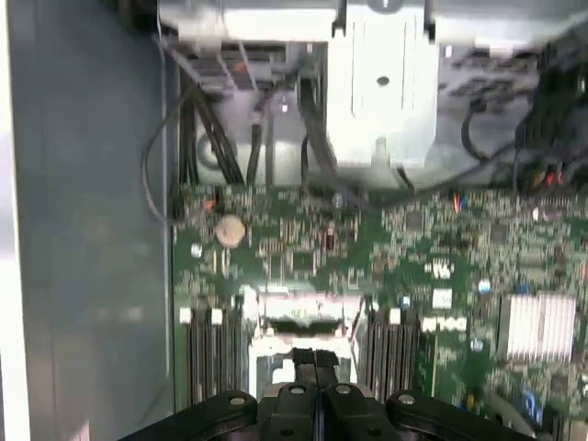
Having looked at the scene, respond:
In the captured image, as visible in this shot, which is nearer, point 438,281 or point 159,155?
point 159,155

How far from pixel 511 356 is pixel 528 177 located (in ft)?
0.40

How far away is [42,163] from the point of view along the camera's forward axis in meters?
0.12

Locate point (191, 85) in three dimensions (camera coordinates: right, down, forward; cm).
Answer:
(-6.6, -8.9, 23.2)

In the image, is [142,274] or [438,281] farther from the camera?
[438,281]

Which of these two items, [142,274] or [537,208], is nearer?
[142,274]

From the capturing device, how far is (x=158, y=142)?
224mm

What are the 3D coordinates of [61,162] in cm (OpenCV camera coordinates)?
(-8.5, -2.3, 13.2)

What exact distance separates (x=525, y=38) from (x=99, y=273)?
0.710 ft

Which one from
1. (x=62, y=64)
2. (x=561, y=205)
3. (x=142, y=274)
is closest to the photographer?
(x=62, y=64)

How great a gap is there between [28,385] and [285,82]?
191 millimetres

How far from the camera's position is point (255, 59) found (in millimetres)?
187

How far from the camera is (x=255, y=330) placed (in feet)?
0.83

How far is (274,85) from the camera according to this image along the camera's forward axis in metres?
0.23

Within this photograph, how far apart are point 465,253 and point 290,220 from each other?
12.3 cm

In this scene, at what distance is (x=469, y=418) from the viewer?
0.313 feet

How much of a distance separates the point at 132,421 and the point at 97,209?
120 millimetres

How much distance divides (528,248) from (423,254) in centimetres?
7.4

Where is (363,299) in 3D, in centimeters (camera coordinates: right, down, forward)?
(4.8, 5.1, 25.3)

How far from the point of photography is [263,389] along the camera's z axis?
256 millimetres

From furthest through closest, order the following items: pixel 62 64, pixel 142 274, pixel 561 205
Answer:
pixel 561 205, pixel 142 274, pixel 62 64

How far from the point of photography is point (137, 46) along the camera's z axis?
0.19m

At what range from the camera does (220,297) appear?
9.95 inches
